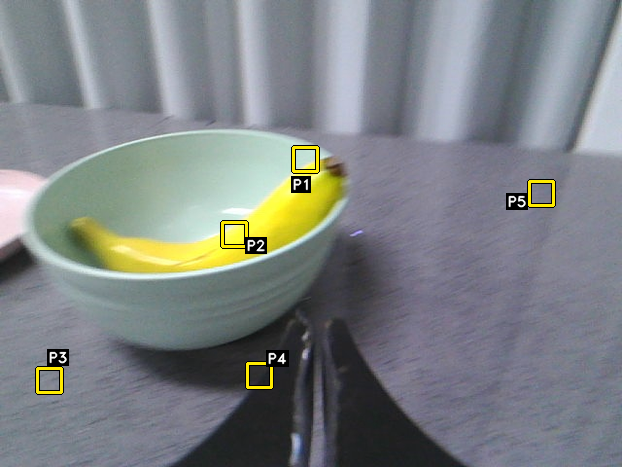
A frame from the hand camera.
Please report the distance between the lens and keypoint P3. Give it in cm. 28.8 centimetres
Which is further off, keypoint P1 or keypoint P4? keypoint P1
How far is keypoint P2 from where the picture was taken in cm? 30.8 centimetres
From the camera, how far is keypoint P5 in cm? 50.1 centimetres
